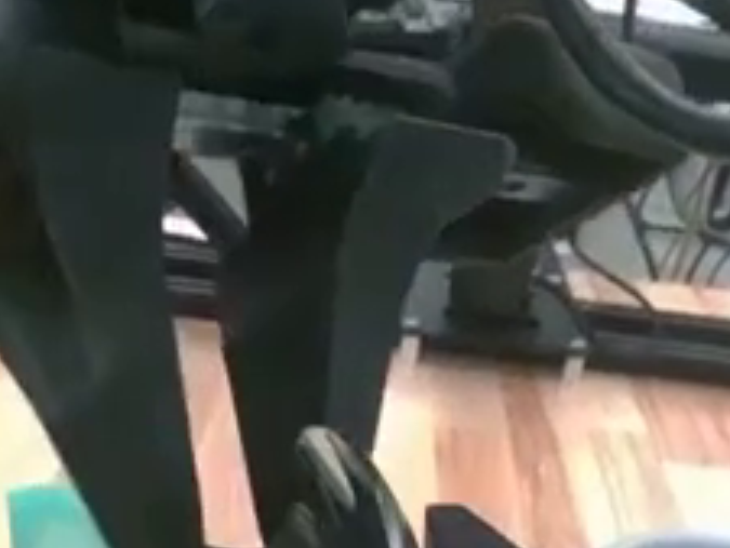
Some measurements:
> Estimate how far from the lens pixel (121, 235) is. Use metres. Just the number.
0.142
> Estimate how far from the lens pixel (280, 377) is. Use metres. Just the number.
0.169
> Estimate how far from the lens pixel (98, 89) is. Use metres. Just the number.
0.141
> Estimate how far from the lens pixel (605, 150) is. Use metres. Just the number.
0.211
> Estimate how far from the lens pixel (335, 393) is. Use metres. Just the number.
0.157
